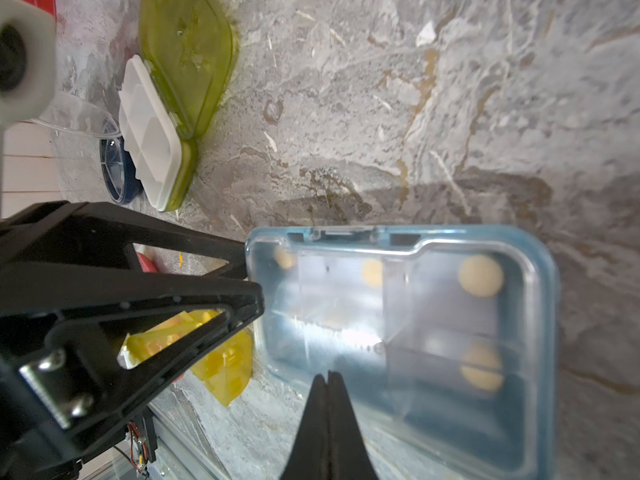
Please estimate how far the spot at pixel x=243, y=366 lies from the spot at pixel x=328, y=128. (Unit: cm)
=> 14.7 centimetres
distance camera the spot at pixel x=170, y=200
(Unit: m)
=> 0.203 metres
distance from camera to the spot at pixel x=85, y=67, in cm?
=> 32.4 centimetres
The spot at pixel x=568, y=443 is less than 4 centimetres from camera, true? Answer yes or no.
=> no
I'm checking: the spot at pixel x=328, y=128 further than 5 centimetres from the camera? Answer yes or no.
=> yes
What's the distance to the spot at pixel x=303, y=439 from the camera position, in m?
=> 0.066 metres
